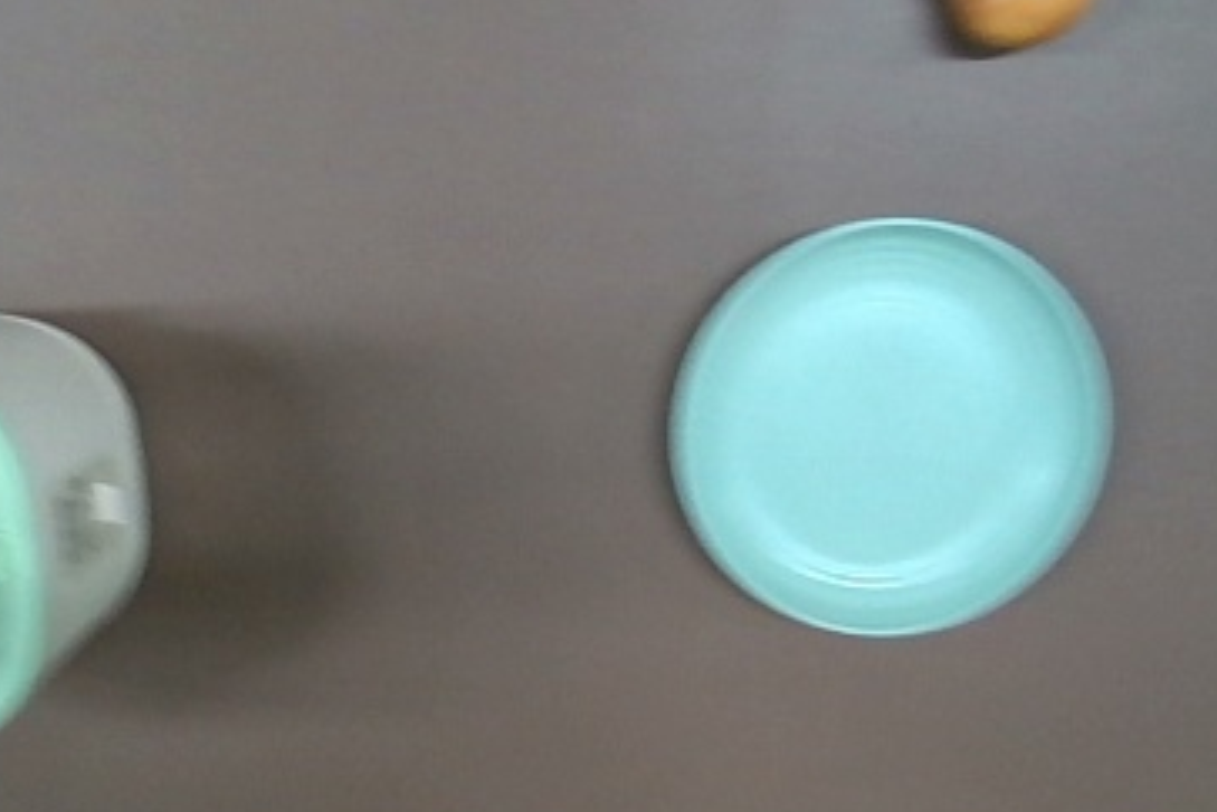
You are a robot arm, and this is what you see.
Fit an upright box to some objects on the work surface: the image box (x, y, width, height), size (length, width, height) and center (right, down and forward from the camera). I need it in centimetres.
1. turquoise plate: [671, 218, 442, 420]; [19.9, 19.3, 2.4]; [13.1, 1.2, 61.5] cm

